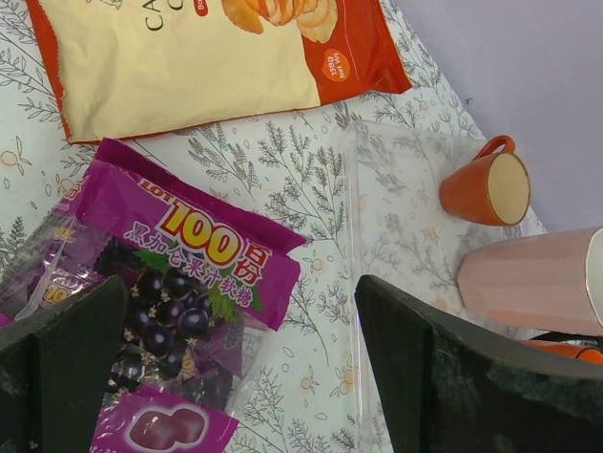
Query: Pushing it away from the image centre, which direction does the orange mug at (x=487, y=190) go: right or left?
Result: right
Query: If this photo were printed on thin paper and viewed from the printed side, on which side would the pale pink mug at (x=557, y=282) be: left or right?
Result: right
